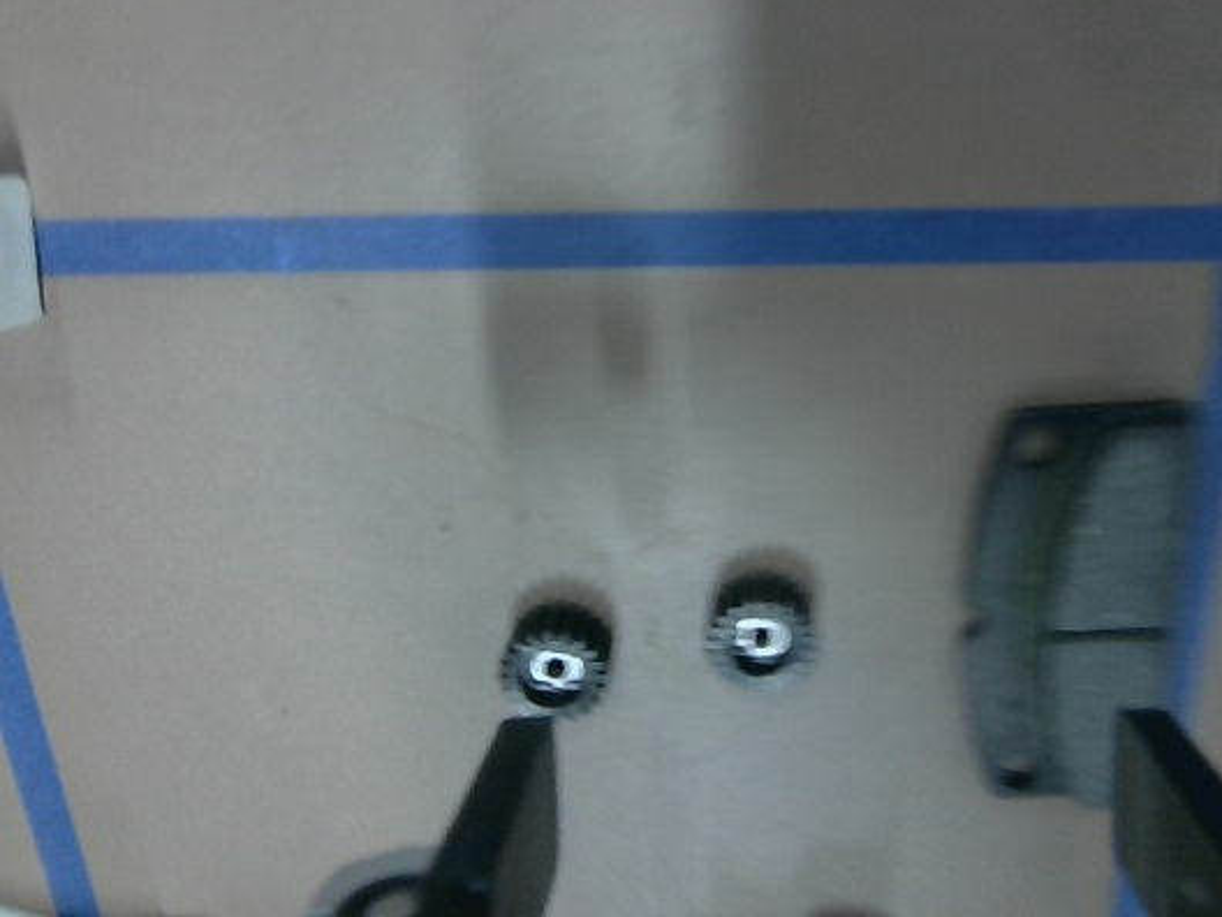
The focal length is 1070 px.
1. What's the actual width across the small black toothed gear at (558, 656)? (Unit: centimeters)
2.1 cm
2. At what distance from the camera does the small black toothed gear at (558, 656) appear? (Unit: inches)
Looks like 8.6 in.
